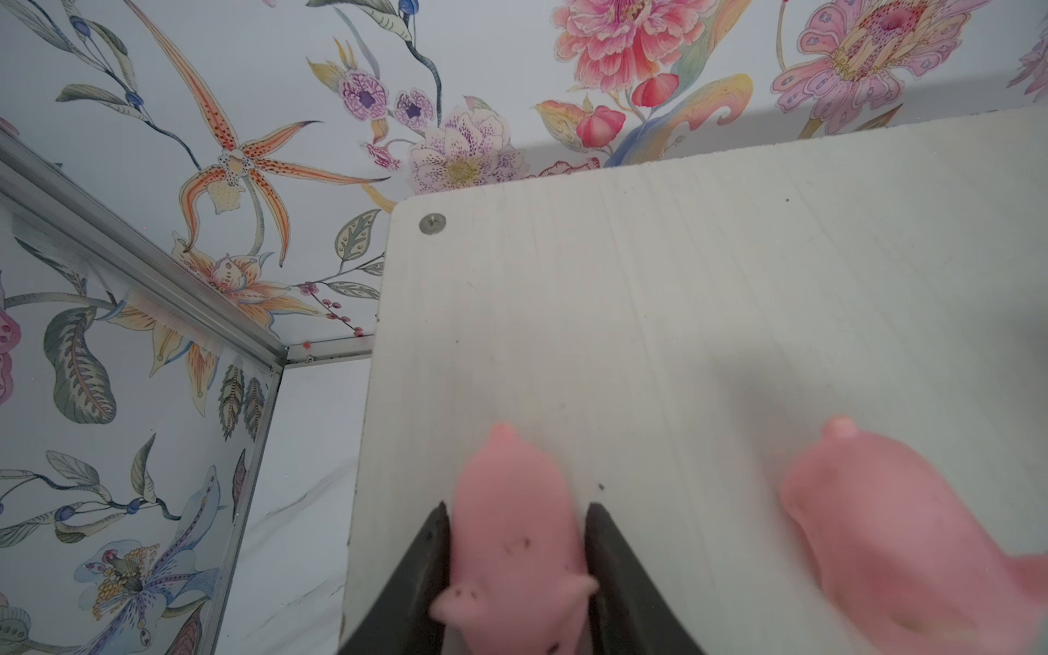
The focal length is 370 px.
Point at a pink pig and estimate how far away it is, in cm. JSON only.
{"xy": [522, 588], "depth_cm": 7.1}
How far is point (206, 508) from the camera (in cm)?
45.2
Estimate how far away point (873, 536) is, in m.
0.072
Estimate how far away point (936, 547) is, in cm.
6.9
